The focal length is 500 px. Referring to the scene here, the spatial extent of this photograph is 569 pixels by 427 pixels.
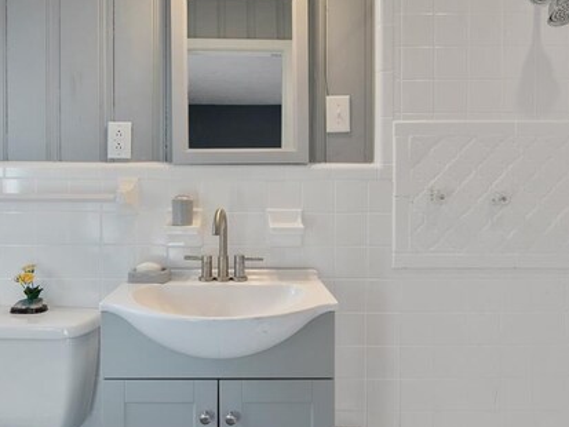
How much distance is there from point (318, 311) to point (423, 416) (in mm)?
709

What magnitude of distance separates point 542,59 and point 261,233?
3.47 feet

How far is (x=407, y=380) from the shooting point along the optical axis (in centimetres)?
167

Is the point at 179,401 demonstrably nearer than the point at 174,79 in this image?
Yes

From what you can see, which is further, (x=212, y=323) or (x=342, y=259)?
(x=342, y=259)

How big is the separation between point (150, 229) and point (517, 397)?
1302mm

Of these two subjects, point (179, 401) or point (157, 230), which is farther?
point (157, 230)

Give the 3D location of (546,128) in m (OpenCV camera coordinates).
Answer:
(0.83, -0.27, 1.69)

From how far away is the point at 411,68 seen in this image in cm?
166

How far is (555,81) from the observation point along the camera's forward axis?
1700 mm

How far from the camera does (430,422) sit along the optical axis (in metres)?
1.68

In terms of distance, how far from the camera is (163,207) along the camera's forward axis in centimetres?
161

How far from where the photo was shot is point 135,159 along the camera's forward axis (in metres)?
1.61

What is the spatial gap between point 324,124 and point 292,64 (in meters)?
0.22

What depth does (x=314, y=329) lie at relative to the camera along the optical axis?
128cm

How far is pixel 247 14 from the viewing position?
1.60 m

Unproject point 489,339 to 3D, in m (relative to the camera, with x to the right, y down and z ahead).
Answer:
(0.65, 0.40, 1.69)

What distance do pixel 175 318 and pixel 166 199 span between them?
0.56 meters

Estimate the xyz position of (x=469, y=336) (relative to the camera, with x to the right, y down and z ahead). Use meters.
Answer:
(0.59, 0.40, 1.68)

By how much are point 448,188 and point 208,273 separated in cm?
81

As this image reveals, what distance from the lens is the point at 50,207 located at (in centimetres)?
158
